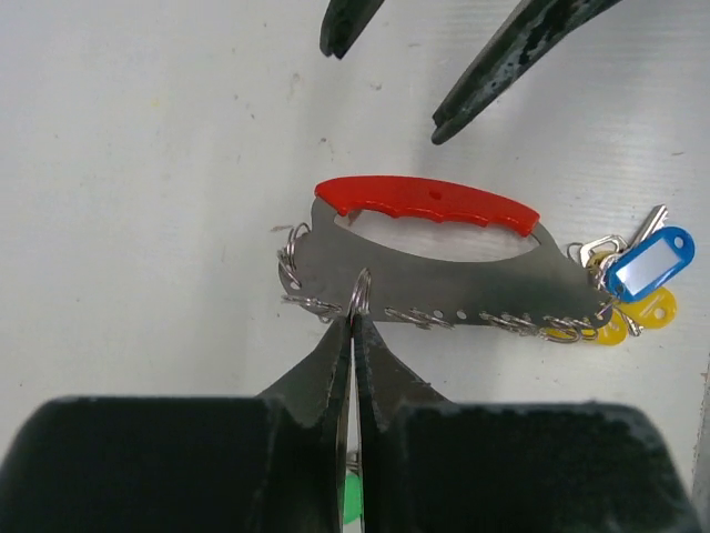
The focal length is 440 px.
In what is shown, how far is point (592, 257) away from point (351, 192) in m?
0.130

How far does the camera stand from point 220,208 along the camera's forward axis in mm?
267

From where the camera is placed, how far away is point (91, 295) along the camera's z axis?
0.938 feet

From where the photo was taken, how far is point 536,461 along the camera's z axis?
3.1 centimetres

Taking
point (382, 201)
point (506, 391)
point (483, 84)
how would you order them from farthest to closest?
point (506, 391) > point (382, 201) > point (483, 84)

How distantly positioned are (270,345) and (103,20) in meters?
0.239

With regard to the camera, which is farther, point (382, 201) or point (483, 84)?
point (382, 201)

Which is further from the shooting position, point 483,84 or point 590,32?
point 590,32

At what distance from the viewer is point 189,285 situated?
0.891ft

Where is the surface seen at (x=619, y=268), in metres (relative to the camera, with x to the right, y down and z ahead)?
(0.133, -0.001, 0.217)

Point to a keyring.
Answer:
(416, 318)

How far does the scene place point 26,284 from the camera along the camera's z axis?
0.971 feet

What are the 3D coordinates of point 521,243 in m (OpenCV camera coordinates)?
(0.089, -0.014, 0.231)

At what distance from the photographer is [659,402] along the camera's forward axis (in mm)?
219

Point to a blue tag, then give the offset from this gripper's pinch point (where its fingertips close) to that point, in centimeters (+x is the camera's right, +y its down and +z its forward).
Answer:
(649, 260), offset (14.8, -2.3, 6.7)

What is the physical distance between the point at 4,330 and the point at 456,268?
30.9 centimetres

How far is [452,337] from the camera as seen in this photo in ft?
0.786

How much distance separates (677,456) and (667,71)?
0.195 metres

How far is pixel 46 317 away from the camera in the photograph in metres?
0.293

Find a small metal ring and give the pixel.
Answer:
(357,290)
